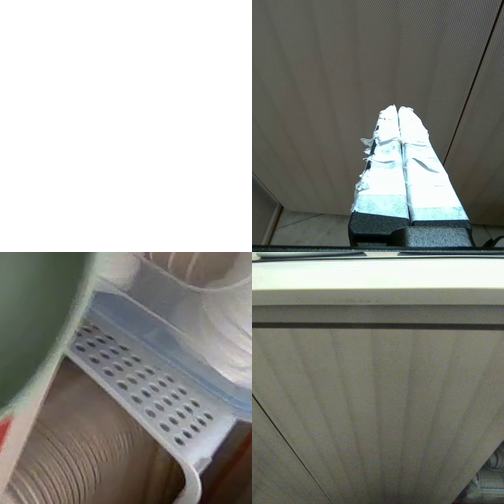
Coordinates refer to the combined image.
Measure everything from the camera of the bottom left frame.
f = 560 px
Which is the far one, the spot at pixel (x=51, y=329) or the spot at pixel (x=61, y=502)?
=> That's the spot at pixel (x=61, y=502).
Which is the far one, the spot at pixel (x=65, y=259) or the spot at pixel (x=249, y=479)?
=> That's the spot at pixel (x=249, y=479).
Which is the far one, the spot at pixel (x=99, y=445) or the spot at pixel (x=39, y=345)?
=> That's the spot at pixel (x=99, y=445).
Not the pixel distance, the real one: how far is the spot at pixel (x=65, y=259) from the spot at pixel (x=99, y=445)?
=> roughly 313 mm
